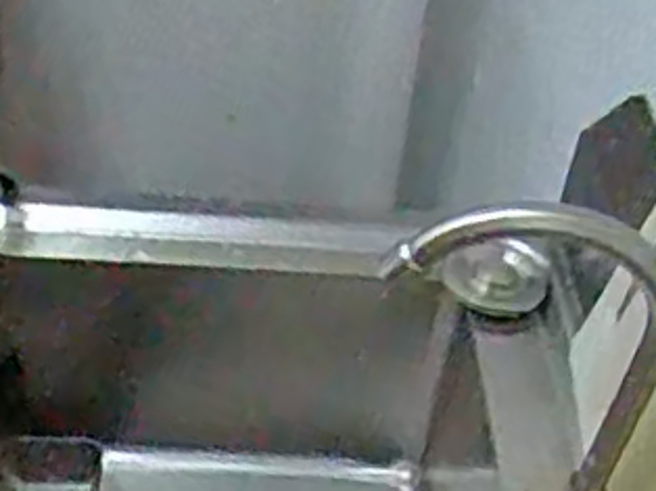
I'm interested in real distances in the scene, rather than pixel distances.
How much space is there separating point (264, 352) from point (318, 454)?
0.127 meters

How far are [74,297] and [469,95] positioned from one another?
23.43 inches

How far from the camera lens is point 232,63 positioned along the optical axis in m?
1.544

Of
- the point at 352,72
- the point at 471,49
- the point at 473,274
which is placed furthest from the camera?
the point at 352,72

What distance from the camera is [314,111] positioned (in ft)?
5.159

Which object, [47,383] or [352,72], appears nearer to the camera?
[47,383]

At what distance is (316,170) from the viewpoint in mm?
1644

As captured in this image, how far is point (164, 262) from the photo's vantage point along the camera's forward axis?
3.020 ft

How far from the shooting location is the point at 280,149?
160.9 cm

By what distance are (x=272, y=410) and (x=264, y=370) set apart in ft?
0.156

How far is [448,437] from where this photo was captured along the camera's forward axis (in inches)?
40.15

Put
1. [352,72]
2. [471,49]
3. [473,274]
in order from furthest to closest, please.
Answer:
1. [352,72]
2. [471,49]
3. [473,274]

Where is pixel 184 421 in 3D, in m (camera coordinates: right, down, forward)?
(-0.128, 0.157, 1.030)

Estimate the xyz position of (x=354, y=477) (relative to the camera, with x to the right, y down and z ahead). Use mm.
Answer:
(24, 209, 1041)

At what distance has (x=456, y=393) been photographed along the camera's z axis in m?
0.988

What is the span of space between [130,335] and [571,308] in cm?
36.4

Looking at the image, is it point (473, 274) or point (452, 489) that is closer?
point (473, 274)

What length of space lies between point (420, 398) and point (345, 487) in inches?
4.31

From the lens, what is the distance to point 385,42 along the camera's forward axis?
4.739ft

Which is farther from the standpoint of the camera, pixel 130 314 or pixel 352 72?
pixel 352 72

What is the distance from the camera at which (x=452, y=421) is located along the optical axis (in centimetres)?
100.7

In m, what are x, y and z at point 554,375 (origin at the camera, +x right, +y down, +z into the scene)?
(0.180, 0.103, 0.925)

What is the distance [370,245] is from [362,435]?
202 millimetres
